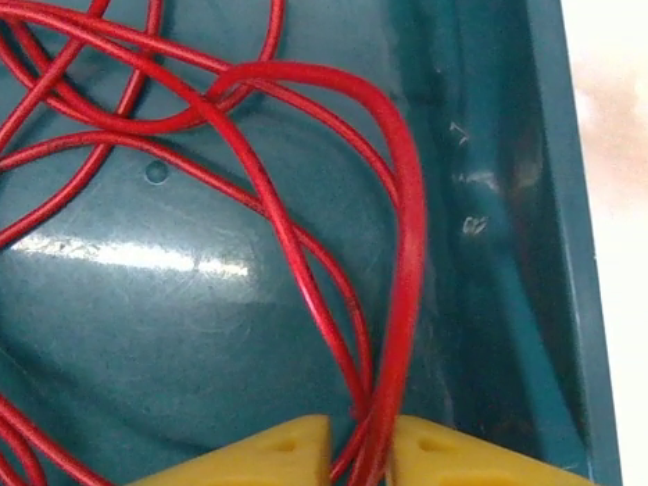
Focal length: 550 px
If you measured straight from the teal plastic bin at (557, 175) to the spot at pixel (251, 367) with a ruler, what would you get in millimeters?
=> About 96mm, straight-line.
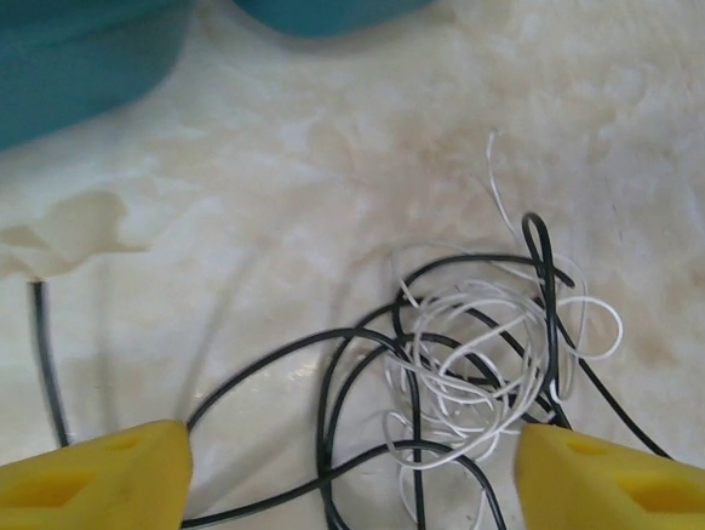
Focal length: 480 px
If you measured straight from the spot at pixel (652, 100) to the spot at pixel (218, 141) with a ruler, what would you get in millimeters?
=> About 288mm, straight-line.
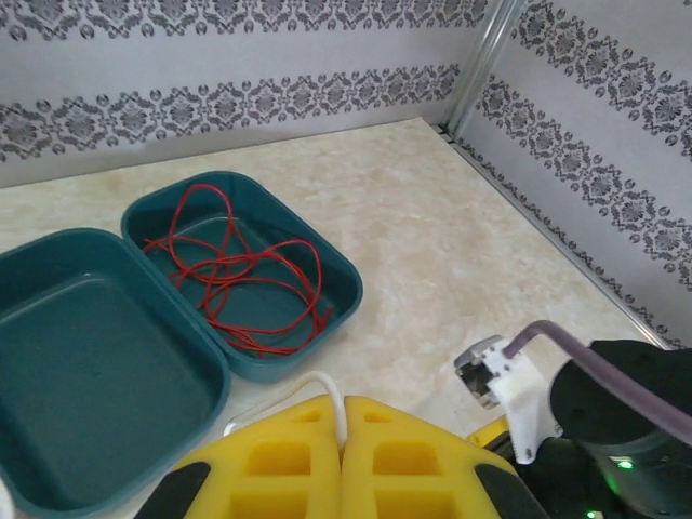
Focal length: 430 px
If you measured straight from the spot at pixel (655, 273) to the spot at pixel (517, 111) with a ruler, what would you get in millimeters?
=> About 338mm, straight-line.
